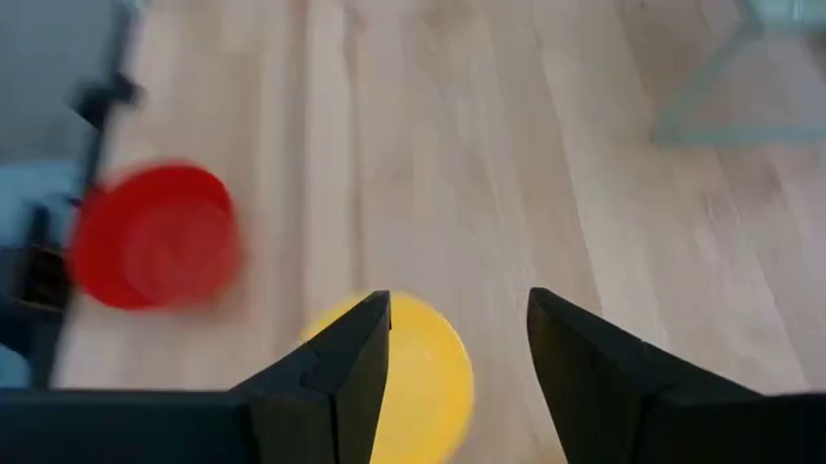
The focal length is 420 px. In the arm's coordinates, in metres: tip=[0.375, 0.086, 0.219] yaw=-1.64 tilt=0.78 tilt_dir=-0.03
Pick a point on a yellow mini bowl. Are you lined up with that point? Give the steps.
Yellow mini bowl: pixel (403, 371)
Going straight down, the gripper lands at: (441, 376)
Gap right in the picture ~ -0.027 m
Gap up in the picture ~ 0.004 m
Picture right, in the arm's axes = (cos(yaw), sin(yaw)) = (cos(-1.64), sin(-1.64)) = (-0.069, -0.998)
Picture up, in the arm's axes = (-sin(yaw), cos(yaw)) = (0.998, -0.069)
Move = gap right * picture right + gap up * picture up = -0.027 * (-0.069, -0.998) + 0.004 * (0.998, -0.069) = (0.006, 0.027) m
New position = tip + move = (0.375, 0.086) + (0.006, 0.027) = (0.381, 0.113) m
Length of the move = sqrt(0.006**2 + 0.027**2) = 0.028 m
Lined up (within 0.02 m)? 0.028 >= 0.02, so no
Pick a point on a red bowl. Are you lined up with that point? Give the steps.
Red bowl: pixel (154, 237)
Going straight down, the gripper lands at: (441, 376)
Gap right in the picture ~ -0.237 m
Gap up in the picture ~ 0.110 m
Picture right, in the arm's axes = (cos(yaw), sin(yaw)) = (cos(-1.64), sin(-1.64)) = (-0.069, -0.998)
Picture up, in the arm's axes = (-sin(yaw), cos(yaw)) = (0.998, -0.069)
Move = gap right * picture right + gap up * picture up = -0.237 * (-0.069, -0.998) + 0.110 * (0.998, -0.069) = (0.126, 0.229) m
New position = tip + move = (0.375, 0.086) + (0.126, 0.229) = (0.501, 0.315) m
Length of the move = sqrt(0.126**2 + 0.229**2) = 0.261 m
Lined up (within 0.02 m)? 0.261 >= 0.02, so no
